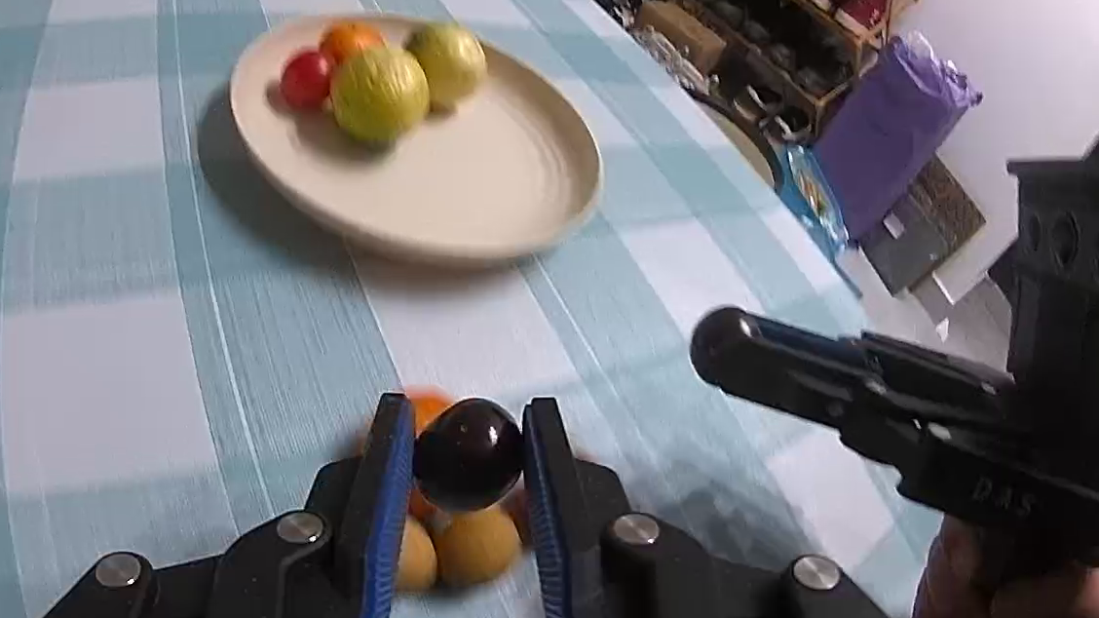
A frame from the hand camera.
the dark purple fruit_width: 0.025 meters
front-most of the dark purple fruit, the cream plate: The dark purple fruit
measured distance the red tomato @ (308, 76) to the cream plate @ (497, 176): 0.113 meters
